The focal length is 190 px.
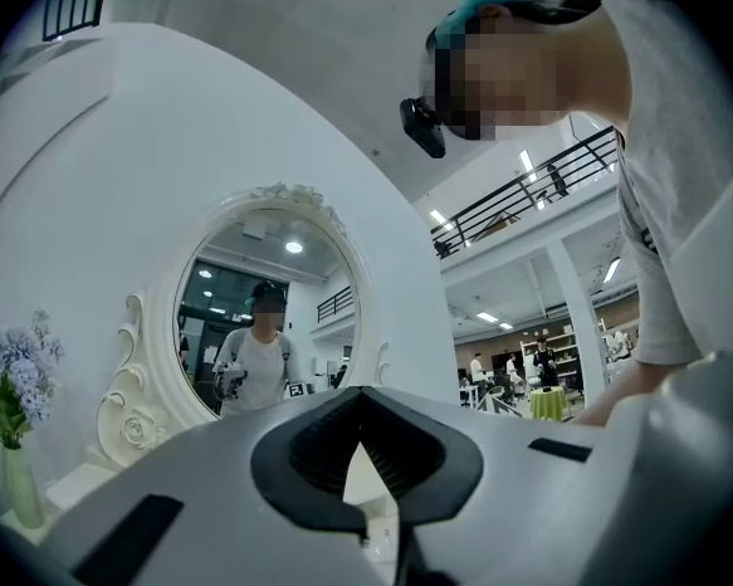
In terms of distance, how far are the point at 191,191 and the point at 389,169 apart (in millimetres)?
4562

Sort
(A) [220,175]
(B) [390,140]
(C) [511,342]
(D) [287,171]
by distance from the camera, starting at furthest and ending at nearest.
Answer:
(C) [511,342] > (B) [390,140] > (D) [287,171] > (A) [220,175]

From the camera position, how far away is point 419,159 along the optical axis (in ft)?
11.901

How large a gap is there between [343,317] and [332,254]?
0.199 m

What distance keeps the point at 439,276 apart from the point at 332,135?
1.044 meters

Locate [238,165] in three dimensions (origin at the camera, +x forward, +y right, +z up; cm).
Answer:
(41.4, -36.3, 36.8)

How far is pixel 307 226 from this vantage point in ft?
1.777

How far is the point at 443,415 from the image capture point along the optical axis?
0.229 ft

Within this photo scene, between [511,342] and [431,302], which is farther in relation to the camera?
[511,342]

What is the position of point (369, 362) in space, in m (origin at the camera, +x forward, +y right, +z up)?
(0.493, 0.008, -0.188)

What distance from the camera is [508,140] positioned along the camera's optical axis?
2869 mm

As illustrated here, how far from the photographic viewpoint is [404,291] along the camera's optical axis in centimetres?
74.7

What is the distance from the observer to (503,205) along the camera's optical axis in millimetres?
2958

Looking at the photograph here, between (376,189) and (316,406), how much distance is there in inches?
41.70

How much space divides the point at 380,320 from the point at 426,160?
4494 mm

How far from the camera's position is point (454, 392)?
2.732ft

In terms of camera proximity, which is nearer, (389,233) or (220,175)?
(220,175)

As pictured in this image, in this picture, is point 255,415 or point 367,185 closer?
point 255,415

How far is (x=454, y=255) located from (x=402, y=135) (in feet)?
9.019

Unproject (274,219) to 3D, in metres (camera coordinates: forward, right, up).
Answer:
(0.477, -0.256, 0.207)

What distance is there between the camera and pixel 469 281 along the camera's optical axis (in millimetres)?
3102

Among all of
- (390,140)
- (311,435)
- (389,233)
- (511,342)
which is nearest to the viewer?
(311,435)

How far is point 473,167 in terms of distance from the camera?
3.534 metres
